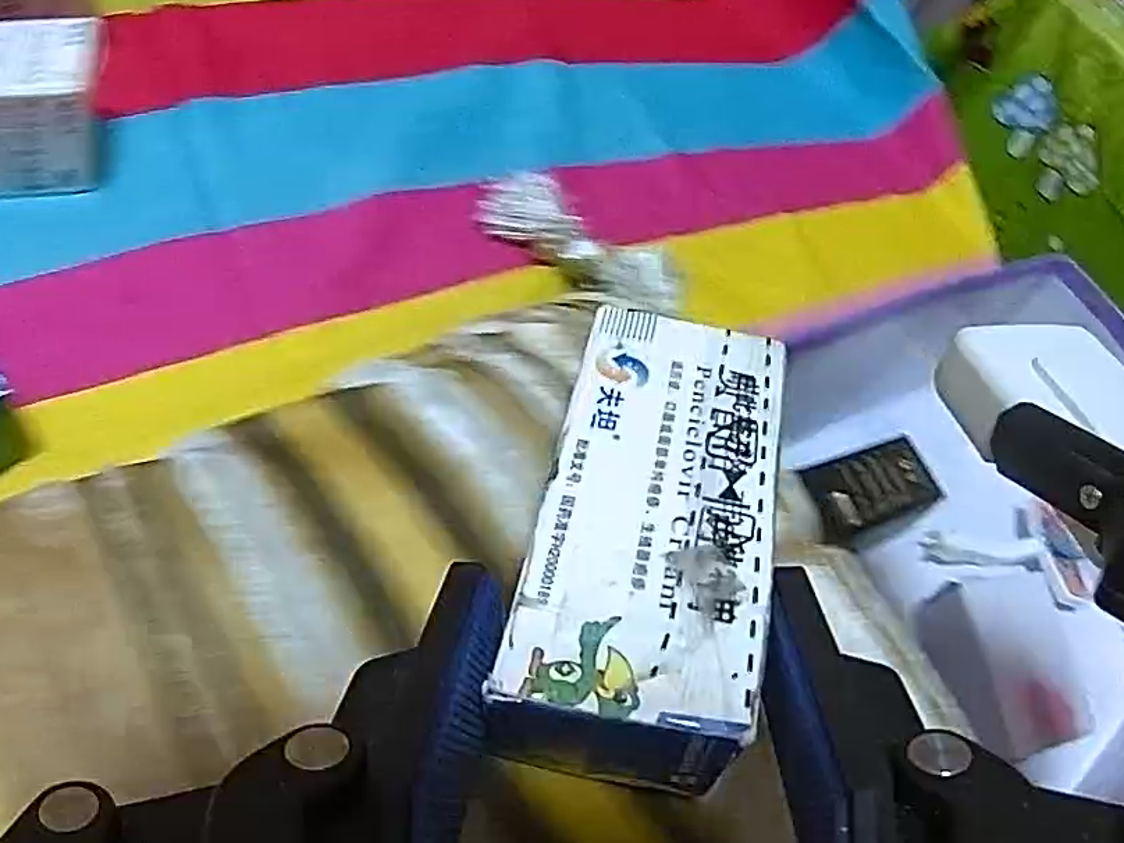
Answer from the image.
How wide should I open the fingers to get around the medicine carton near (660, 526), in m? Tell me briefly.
The medicine carton near (660, 526) has a width of 0.030 metres.

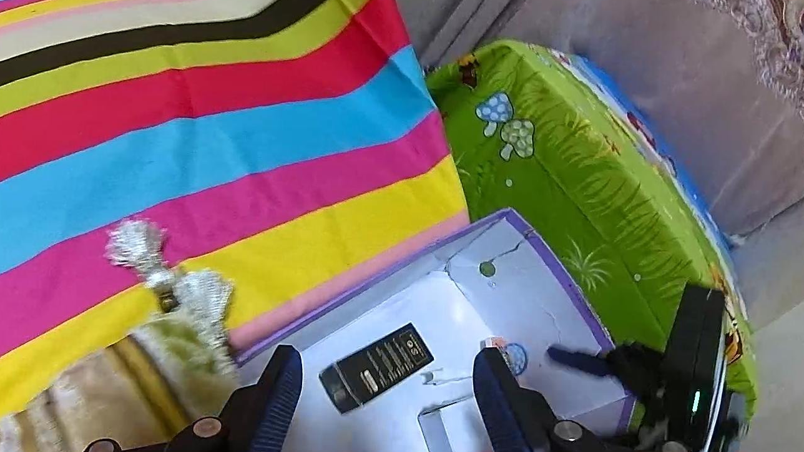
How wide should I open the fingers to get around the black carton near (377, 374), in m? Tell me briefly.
The black carton near (377, 374) has a width of 0.037 metres.

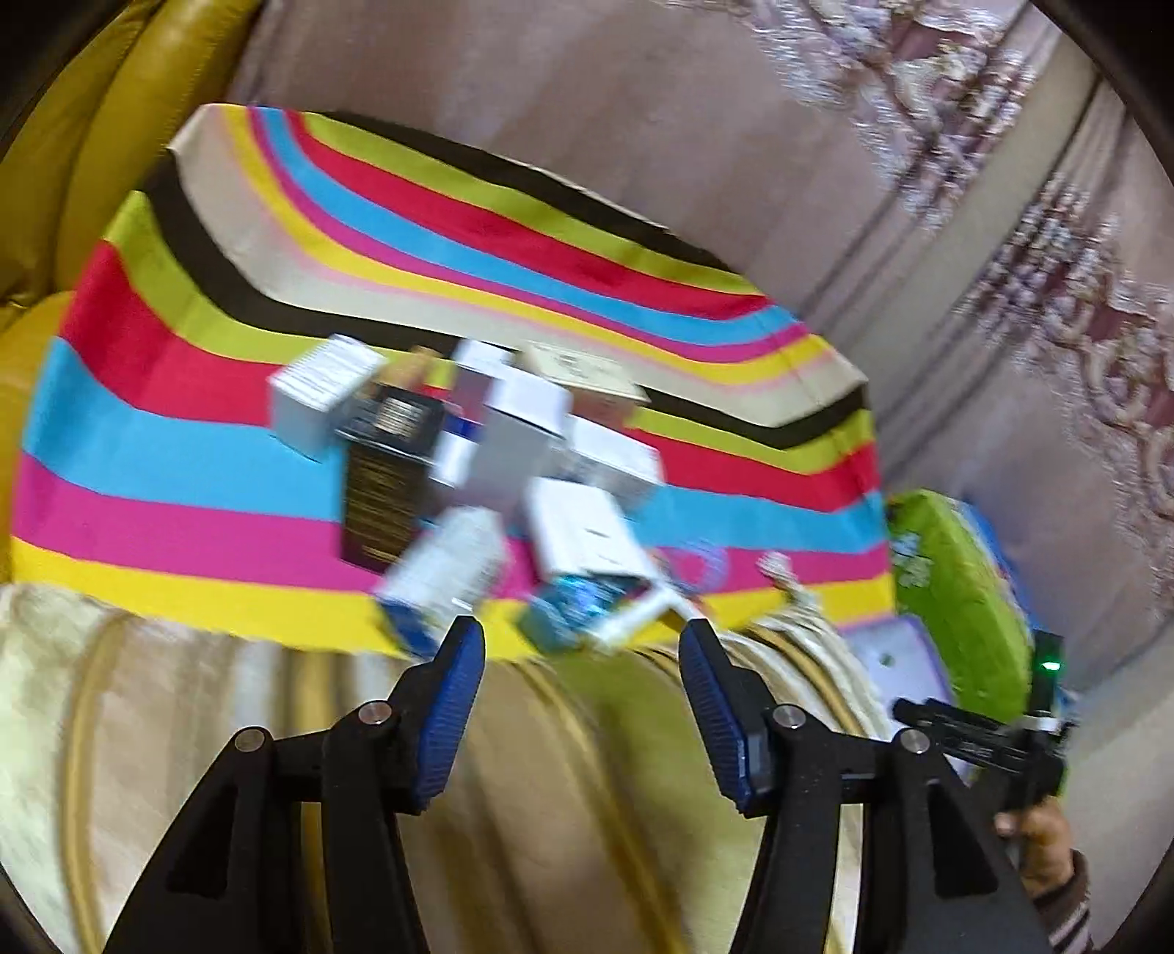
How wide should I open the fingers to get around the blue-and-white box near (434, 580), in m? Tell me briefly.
The blue-and-white box near (434, 580) has a width of 0.038 metres.

